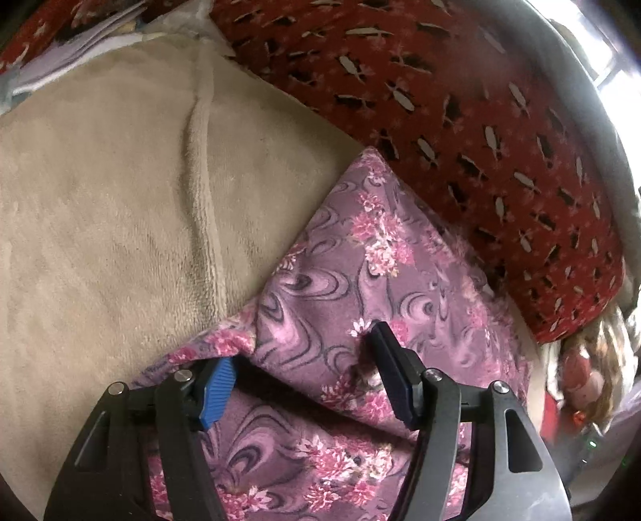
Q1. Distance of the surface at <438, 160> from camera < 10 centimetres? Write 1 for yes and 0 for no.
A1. 0

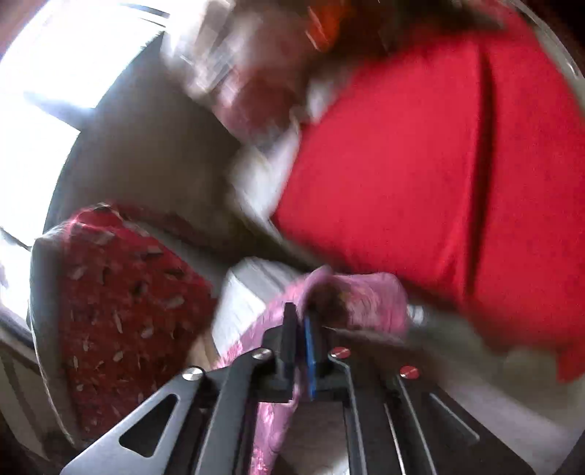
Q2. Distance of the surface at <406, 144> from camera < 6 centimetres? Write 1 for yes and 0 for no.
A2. 0

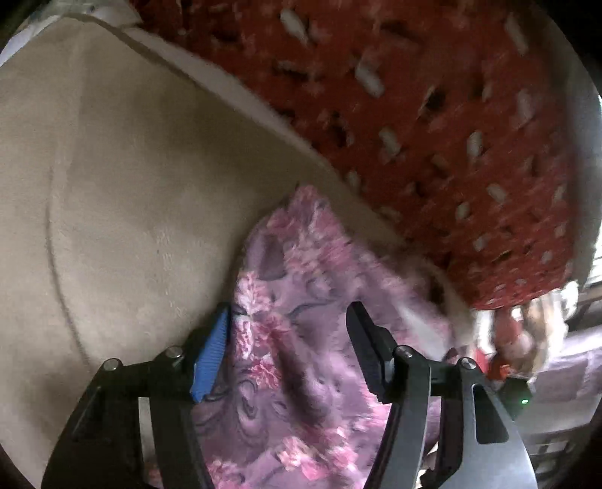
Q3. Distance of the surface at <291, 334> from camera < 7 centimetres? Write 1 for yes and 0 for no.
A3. 0

